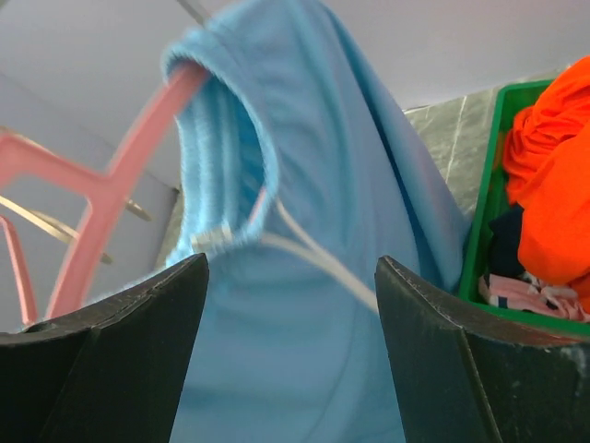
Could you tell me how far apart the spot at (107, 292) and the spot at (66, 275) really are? Close to 750 millimeters.
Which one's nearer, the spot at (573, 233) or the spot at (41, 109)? The spot at (573, 233) is closer to the camera.
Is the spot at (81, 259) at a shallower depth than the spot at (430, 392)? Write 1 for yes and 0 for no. 0
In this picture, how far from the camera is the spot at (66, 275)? Depth: 201 millimeters.
